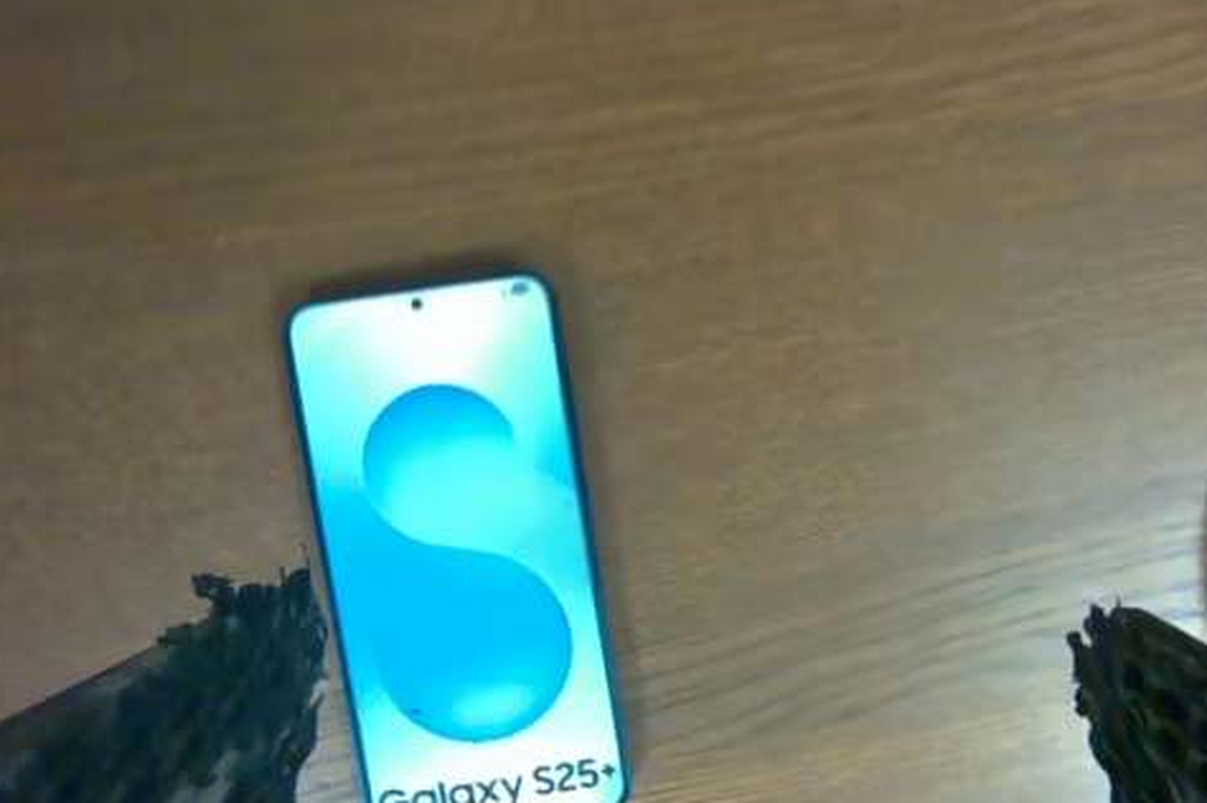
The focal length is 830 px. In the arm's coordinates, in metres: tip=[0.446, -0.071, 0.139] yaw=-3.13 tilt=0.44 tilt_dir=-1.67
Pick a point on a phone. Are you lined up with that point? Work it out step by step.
Phone: at (430, 379)
Going straight down, the gripper lands at: (687, 459)
Offset right in the image ≈ -0.073 m
Offset up in the image ≈ 0.024 m
Image right, in the arm's axes = (cos(yaw), sin(yaw)) = (cos(-3.13), sin(-3.13)) = (-1.000, -0.012)
Image up, in the arm's axes = (-sin(yaw), cos(yaw)) = (0.012, -1.000)
Move = offset right × image right + offset up × image up = -0.073 × (-1.000, -0.012) + 0.024 × (0.012, -1.000) = (0.073, -0.023) m
New position = tip + move = (0.446, -0.071) + (0.073, -0.023) = (0.519, -0.094) m
Distance to move = √(0.073² + (-0.023)²) = 0.077 m
Lined up (within 0.02 m)? 0.077 ≥ 0.02, so no
